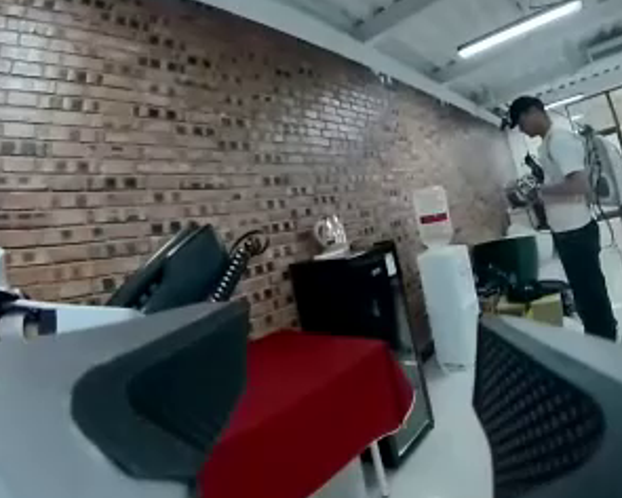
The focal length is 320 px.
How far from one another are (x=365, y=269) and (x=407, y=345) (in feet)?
1.420

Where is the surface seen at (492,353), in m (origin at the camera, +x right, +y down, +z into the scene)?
(0.049, 0.032, 0.083)

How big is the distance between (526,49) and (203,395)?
15.824ft

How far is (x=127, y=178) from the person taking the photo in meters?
1.225

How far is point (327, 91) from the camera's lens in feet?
7.067

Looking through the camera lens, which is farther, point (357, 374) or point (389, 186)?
point (389, 186)

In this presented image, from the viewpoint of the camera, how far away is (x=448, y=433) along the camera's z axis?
1.685 m

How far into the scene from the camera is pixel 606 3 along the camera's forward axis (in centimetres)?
213.9

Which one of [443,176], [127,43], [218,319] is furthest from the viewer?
[443,176]

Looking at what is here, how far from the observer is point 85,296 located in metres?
1.089

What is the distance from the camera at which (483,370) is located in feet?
0.291

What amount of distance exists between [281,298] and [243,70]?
1.292 m

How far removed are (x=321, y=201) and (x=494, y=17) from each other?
10.187ft

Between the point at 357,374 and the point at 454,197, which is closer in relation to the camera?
the point at 357,374

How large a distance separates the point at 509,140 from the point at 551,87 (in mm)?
1092

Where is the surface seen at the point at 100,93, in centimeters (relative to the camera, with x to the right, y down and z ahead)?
(-92.5, -58.9, 115.0)

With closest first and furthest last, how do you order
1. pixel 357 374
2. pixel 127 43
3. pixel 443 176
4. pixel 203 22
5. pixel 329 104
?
pixel 357 374
pixel 127 43
pixel 203 22
pixel 329 104
pixel 443 176

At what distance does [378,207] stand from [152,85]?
5.559ft

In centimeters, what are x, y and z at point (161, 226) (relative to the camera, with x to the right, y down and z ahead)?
(-62.0, -7.0, 130.8)

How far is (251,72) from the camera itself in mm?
1705

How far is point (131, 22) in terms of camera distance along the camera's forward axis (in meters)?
1.225

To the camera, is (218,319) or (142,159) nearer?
(218,319)

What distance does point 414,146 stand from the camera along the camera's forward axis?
2904mm
